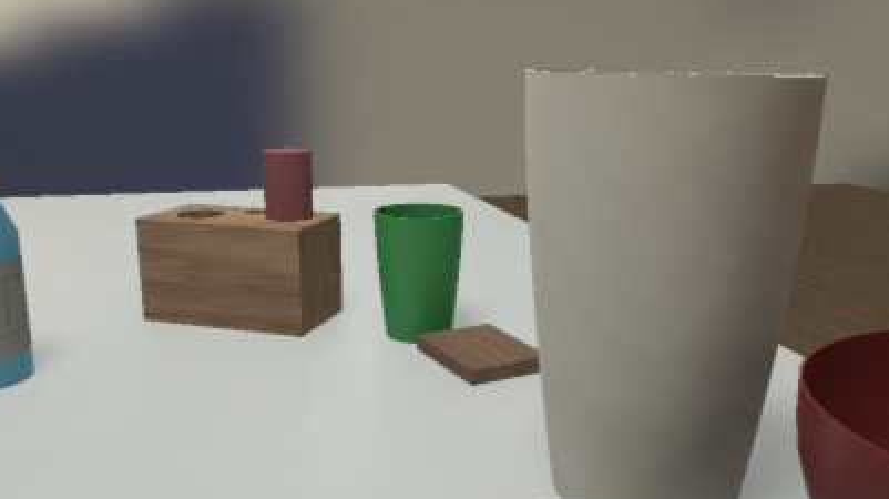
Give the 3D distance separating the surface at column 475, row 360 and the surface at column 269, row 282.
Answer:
136 mm
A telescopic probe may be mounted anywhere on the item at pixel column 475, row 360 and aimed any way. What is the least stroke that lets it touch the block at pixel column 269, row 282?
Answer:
70 mm
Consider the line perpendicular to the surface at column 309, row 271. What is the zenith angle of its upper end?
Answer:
90 deg
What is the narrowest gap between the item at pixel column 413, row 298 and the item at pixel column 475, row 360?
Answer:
7 mm
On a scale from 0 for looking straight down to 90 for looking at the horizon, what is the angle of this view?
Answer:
78 deg
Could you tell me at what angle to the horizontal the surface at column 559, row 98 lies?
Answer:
88 deg
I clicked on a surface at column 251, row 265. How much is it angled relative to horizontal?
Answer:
90 deg
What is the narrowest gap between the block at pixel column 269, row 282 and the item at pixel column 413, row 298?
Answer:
36 mm
